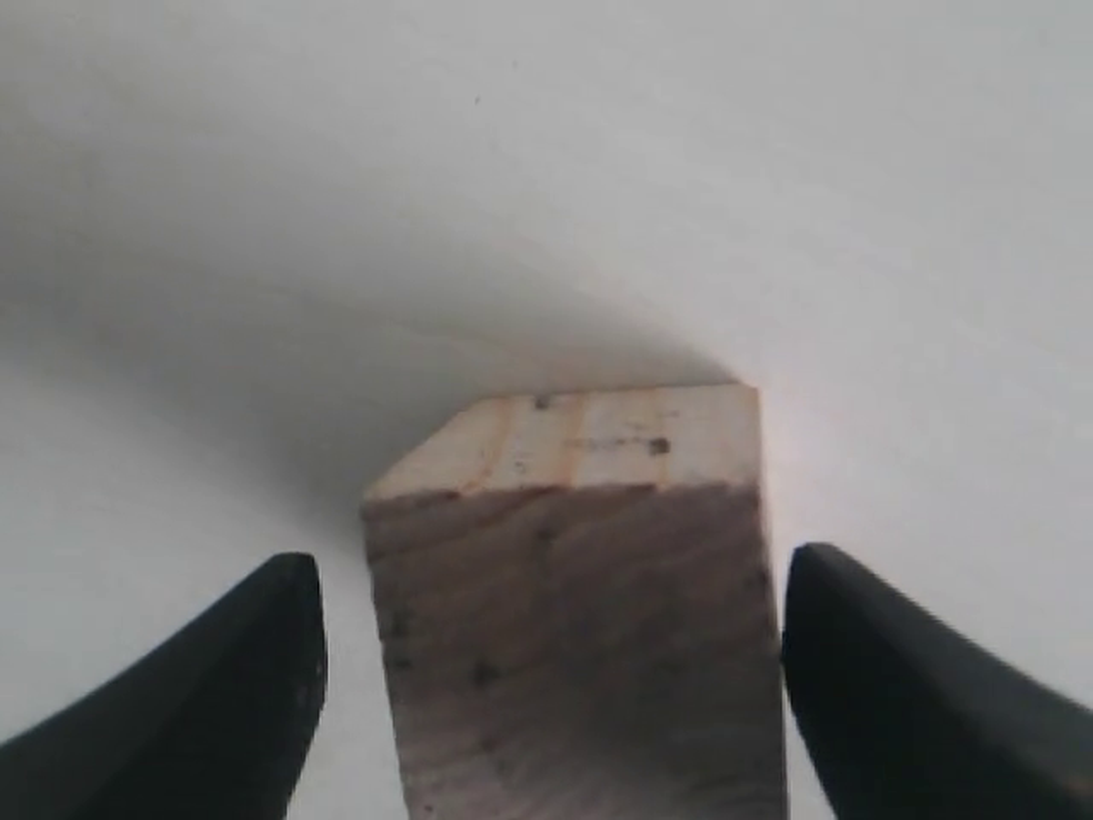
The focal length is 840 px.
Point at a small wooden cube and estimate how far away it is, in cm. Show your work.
Pixel: (567, 545)
Opposite edges: (380, 623), (772, 600)
Size in the image = √((772 - 380)² + (623 - 600)²) = 393 px
Physical size ≈ 4.8 cm
Depth = focal length × physical size / size in the image = 840 × 4.8 / 393 = 10.3 cm
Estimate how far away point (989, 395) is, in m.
0.133
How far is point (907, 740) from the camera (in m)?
0.085
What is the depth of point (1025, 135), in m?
0.126
